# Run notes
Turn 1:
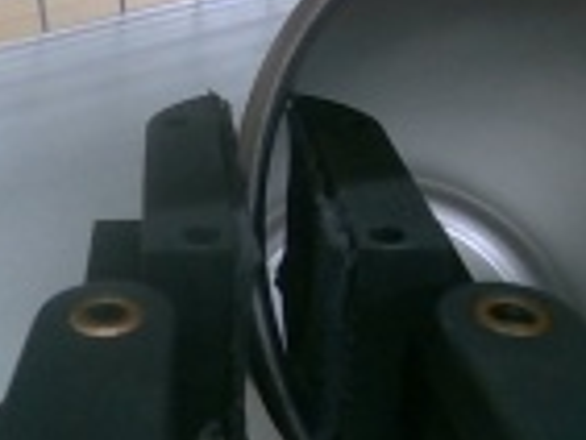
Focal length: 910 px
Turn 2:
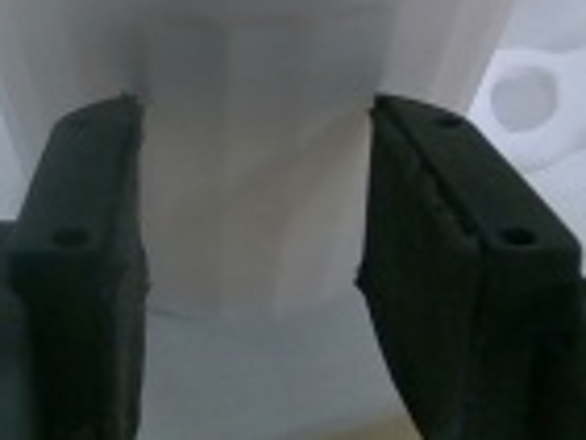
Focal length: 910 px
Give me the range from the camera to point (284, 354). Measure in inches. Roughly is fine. 7 in
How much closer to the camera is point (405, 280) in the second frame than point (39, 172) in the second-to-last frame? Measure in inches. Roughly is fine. 6 in
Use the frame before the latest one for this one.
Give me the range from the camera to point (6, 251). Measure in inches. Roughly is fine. 9 in
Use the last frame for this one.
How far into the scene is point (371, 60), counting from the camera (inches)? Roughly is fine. 4 in
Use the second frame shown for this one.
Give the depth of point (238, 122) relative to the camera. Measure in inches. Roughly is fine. 4 in
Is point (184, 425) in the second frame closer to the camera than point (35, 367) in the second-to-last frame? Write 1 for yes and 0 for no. 0
